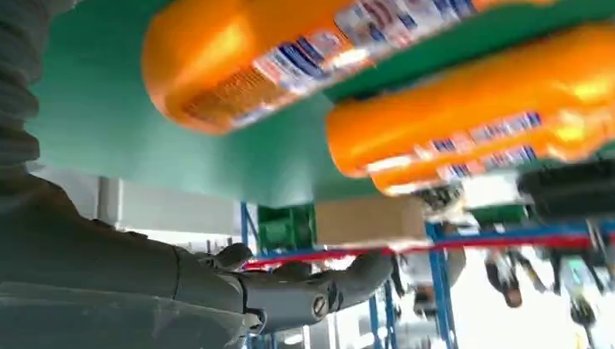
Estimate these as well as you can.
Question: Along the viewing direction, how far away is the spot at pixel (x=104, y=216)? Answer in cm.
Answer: 128.8 centimetres from the camera.

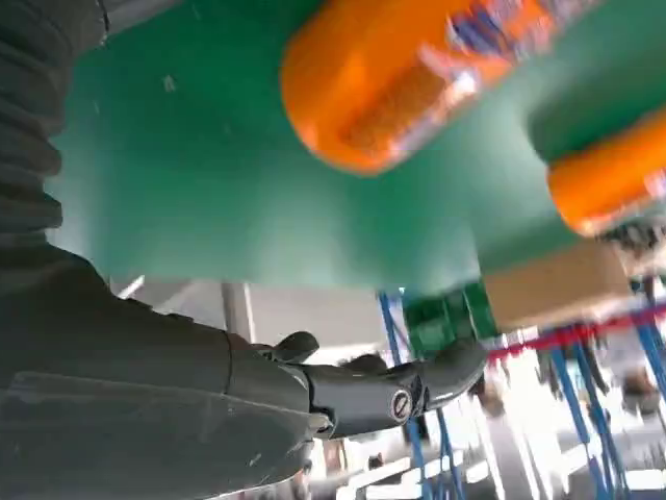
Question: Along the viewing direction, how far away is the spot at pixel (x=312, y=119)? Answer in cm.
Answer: 23.5 centimetres from the camera.

